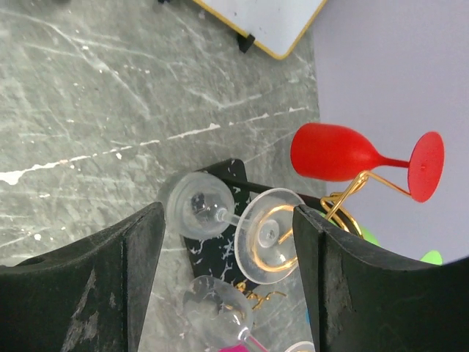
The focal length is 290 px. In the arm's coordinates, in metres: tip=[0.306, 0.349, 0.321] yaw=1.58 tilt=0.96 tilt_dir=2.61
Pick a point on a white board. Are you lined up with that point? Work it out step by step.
White board: at (277, 23)
Spot straight below the gripper: (105, 166)
Offset right in the picture ~ 0.270 m
Offset up in the picture ~ 0.237 m
Picture right, in the arm's axes = (cos(yaw), sin(yaw)) = (cos(1.58), sin(1.58)) = (-0.009, 1.000)
Picture up, in the arm's axes = (-sin(yaw), cos(yaw)) = (-1.000, -0.009)
Move = offset right * picture right + offset up * picture up = 0.270 * (-0.009, 1.000) + 0.237 * (-1.000, -0.009) = (-0.239, 0.268) m
New position = tip + move = (0.306, 0.349) + (-0.239, 0.268) = (0.067, 0.617) m
Length of the move = sqrt((-0.239)**2 + 0.268**2) = 0.359 m
Lined up (within 0.02 m)? 0.359 >= 0.02, so no
